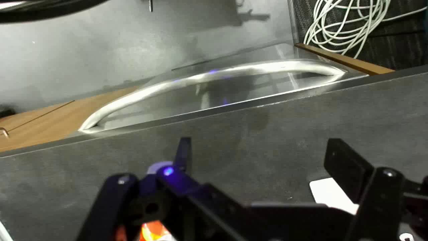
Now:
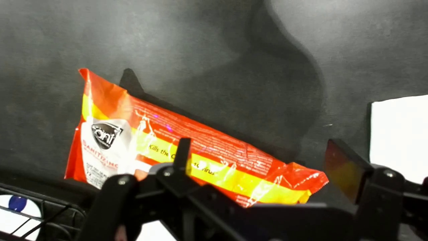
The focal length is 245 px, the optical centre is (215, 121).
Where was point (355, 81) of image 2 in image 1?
[296, 173]
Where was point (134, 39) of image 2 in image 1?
hidden
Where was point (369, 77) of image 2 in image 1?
[303, 170]
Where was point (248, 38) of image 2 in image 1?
[227, 165]
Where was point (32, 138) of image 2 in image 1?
out of view
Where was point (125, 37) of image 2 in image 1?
hidden
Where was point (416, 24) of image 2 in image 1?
[318, 140]
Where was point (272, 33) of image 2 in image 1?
[240, 160]
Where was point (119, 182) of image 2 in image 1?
on the gripper
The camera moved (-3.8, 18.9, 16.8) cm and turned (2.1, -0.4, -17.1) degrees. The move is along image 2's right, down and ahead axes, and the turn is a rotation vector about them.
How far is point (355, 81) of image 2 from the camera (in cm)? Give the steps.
Same point in image 1: (296, 173)
Lens distortion: small
Without the rotation = (296, 173) rotated by (-2.1, 0.4, 17.1) degrees = (278, 205)
Disparity in y = 205 - 81 = 124 px
Pixels from centre = 205 - 121 = 84 px
Depth = (focal length * move down - pixels from centre * move ahead) / disparity = (245 * 18.9 - 84 * 16.8) / 124 = (4630.5 - 1411.2) / 124 = 3219.3 / 124 = 26.0 cm
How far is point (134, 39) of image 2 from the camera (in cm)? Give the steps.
Same point in image 1: hidden, so can't triangulate
Depth by eye ≈ 29.4 cm
